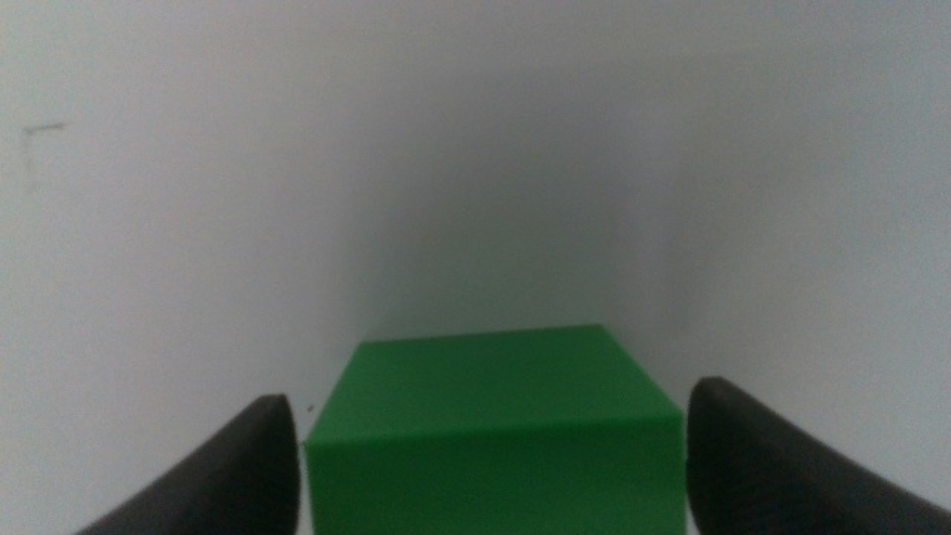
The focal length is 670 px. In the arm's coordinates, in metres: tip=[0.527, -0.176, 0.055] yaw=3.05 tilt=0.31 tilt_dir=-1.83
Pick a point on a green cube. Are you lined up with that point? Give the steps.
Green cube: pixel (497, 433)
Spot straight below the gripper: (504, 432)
Gap right in the image ~ -0.003 m
Gap up in the image ~ 0.008 m
Image right, in the arm's axes = (cos(yaw), sin(yaw)) = (cos(3.05), sin(3.05)) = (-0.996, 0.091)
Image up, in the arm's axes = (-sin(yaw), cos(yaw)) = (-0.091, -0.996)
Move = gap right * image right + gap up * image up = -0.003 * (-0.996, 0.091) + 0.008 * (-0.091, -0.996) = (0.002, -0.008) m
Goal = tip + move = (0.527, -0.176) + (0.002, -0.008) = (0.529, -0.184) m
Distance to move = sqrt(0.002**2 + (-0.008)**2) = 0.008 m
Lined up (within 0.02 m)? 0.008 < 0.02, so yes
